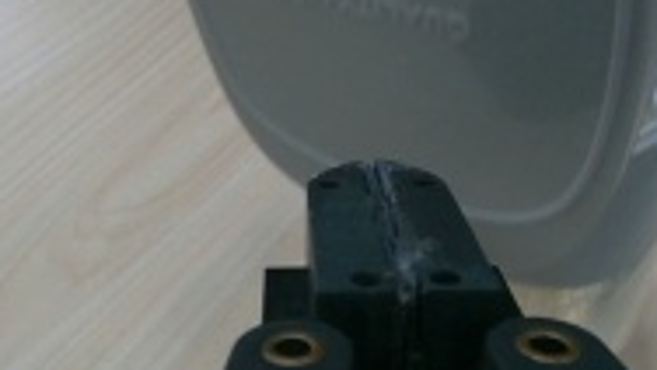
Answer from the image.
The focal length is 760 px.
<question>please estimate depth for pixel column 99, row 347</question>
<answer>9.4 in from the camera.</answer>
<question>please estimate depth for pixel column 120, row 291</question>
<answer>10.1 in from the camera.</answer>
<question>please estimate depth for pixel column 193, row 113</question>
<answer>12.9 in from the camera.</answer>
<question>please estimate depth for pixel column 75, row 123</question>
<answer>13.0 in from the camera.</answer>
